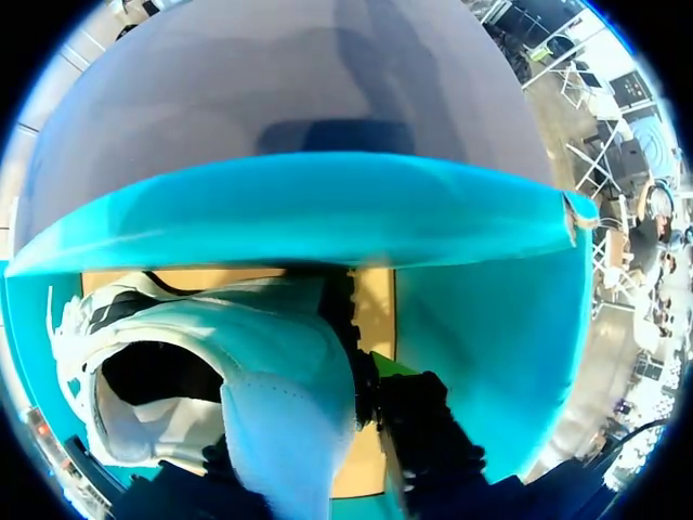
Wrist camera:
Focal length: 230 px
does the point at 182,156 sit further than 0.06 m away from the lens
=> Yes.
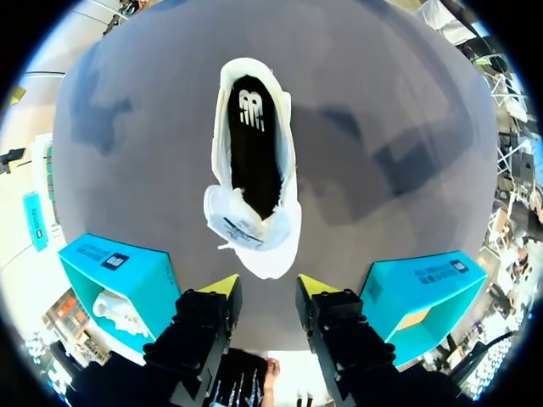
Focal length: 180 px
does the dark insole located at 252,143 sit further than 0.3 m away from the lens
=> No.
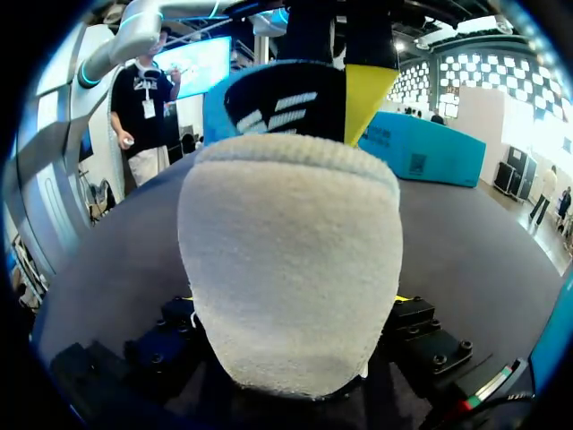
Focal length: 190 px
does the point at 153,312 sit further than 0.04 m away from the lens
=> Yes.
